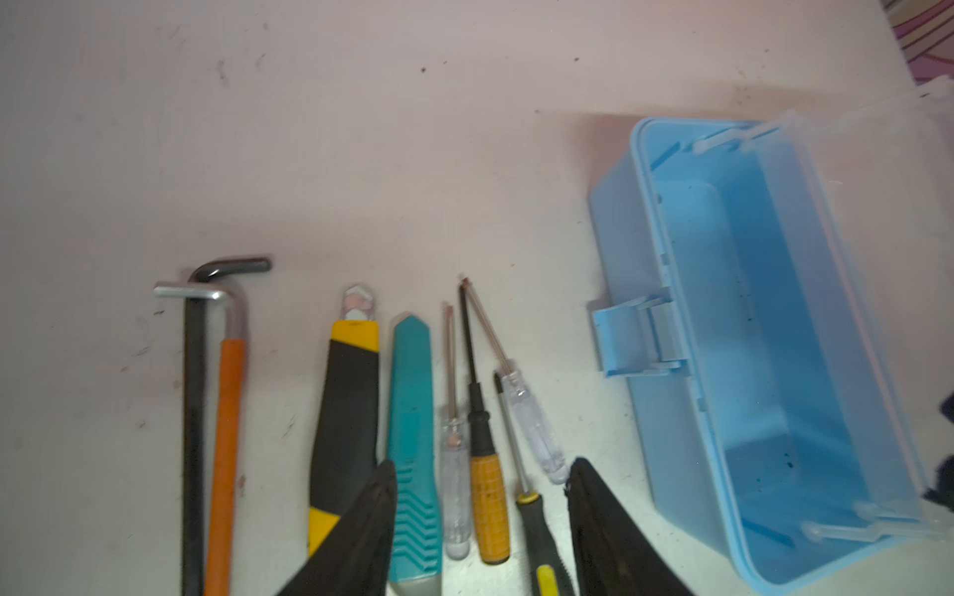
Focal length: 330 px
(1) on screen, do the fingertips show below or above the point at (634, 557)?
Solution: Above.
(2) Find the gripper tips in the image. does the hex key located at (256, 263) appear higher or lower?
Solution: Higher.
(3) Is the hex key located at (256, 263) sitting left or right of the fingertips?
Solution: Left.
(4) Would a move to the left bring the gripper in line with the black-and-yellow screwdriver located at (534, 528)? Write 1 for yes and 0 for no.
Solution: 0
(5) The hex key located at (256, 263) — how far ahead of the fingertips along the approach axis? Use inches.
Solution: 6 inches.
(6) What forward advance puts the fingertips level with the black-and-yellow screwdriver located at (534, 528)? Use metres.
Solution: 0.06 metres.
